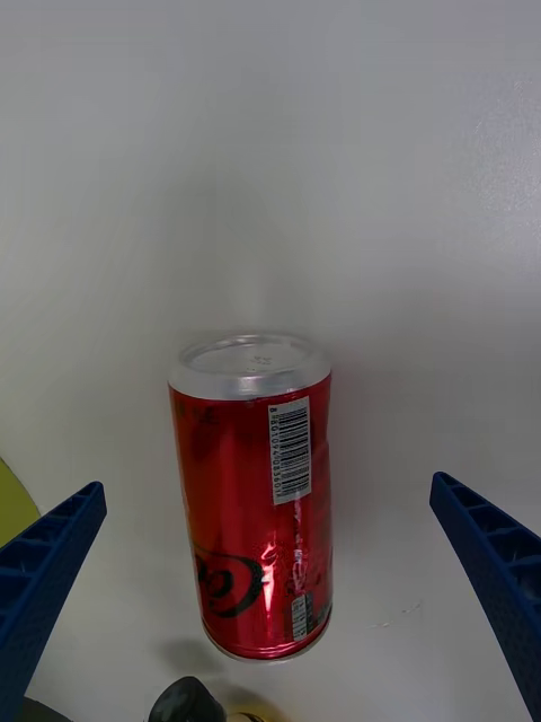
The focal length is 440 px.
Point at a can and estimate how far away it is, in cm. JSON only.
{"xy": [257, 495], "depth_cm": 13.0}
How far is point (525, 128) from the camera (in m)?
0.125
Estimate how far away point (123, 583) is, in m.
0.238
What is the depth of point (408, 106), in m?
0.132
